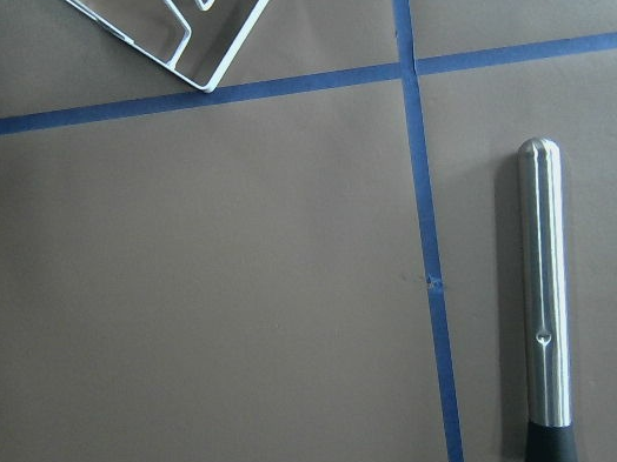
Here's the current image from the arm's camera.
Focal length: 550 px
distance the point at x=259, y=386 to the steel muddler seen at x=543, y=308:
18.0 cm
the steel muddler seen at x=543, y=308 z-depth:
32.4 cm
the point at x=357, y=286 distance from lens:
34.2 cm
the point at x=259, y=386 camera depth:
34.8 cm
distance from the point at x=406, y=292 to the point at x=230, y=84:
16.8 cm
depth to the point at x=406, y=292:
34.2 cm
